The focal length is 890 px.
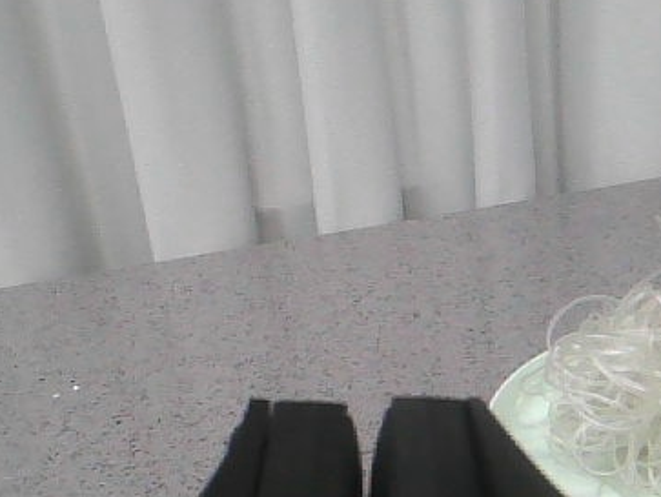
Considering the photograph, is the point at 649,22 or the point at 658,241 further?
the point at 649,22

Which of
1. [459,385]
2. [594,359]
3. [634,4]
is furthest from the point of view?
[634,4]

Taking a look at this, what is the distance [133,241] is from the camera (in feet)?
2.44

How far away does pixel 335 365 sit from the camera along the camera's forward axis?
529mm

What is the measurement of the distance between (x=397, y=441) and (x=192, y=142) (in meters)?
0.61

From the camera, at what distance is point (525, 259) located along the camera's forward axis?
0.63 meters

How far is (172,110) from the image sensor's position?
684 mm

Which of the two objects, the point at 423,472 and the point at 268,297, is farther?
the point at 268,297

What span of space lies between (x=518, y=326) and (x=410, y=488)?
0.46m

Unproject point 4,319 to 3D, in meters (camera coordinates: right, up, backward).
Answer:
(-0.236, -0.052, -0.663)

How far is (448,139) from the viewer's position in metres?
0.72

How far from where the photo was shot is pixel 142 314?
2.093ft

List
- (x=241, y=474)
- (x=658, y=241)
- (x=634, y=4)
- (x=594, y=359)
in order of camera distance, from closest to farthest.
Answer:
(x=241, y=474), (x=594, y=359), (x=658, y=241), (x=634, y=4)

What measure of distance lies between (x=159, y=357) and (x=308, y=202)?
0.23m

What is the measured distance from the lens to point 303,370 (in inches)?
20.81

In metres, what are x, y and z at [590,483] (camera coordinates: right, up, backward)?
(0.116, -0.105, -0.395)

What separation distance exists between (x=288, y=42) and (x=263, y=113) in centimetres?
6.2

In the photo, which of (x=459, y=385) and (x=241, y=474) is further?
(x=459, y=385)

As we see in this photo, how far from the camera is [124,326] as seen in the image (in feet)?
2.04

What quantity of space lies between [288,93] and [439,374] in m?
0.30

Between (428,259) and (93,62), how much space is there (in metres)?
0.29

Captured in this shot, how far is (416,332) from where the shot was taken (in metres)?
0.55

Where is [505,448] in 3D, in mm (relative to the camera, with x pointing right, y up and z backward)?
(20, -22, -99)
